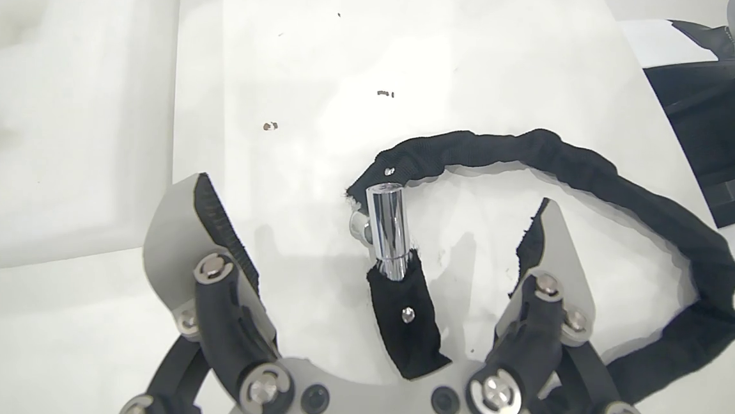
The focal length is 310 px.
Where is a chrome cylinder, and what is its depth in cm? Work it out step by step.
Location: (384, 199)
Edges: (370, 234), (406, 230)
Size in the image = √((406 − 370)² + (234 − 230)²) = 36 px
Actual size ≈ 1.8 cm
Depth = focal length × actual size / size in the image = 310 × 1.8 / 36 = 15.5 cm
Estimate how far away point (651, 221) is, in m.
0.176
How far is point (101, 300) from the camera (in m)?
0.162
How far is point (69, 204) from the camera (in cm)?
13.9
